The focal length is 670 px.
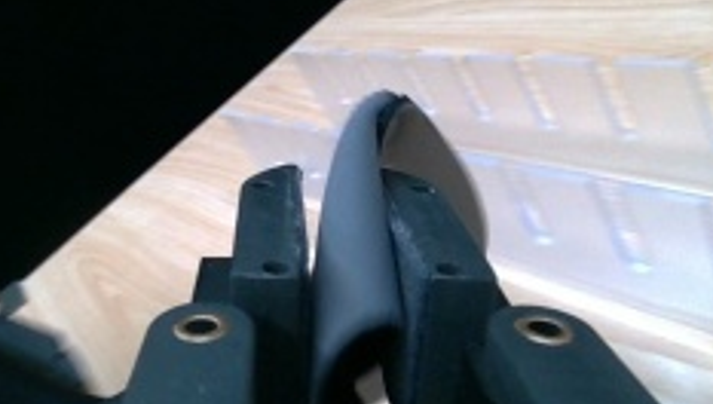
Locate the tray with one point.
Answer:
(613, 163)

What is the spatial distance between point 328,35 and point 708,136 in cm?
40.8

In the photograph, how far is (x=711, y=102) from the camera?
10.05 inches

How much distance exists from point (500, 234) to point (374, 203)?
0.674ft

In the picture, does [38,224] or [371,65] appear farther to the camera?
[38,224]

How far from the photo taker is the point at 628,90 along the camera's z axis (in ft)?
0.906

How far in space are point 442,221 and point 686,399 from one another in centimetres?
17.9

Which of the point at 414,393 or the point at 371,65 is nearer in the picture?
the point at 414,393

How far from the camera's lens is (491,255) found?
12.28 inches

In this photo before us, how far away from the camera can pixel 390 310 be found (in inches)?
3.27

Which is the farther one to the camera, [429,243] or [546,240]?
[546,240]

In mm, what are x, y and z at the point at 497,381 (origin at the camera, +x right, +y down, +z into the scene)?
(14, 19, 71)

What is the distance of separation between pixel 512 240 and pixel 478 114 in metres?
0.086

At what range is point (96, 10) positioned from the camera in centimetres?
104.5

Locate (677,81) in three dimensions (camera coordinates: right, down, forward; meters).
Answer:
(0.117, -0.044, 0.258)

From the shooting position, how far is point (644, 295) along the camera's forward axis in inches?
10.02

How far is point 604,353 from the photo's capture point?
0.237ft

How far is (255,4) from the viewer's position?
4.063 ft

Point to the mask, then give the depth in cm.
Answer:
[362,234], 9.3 cm
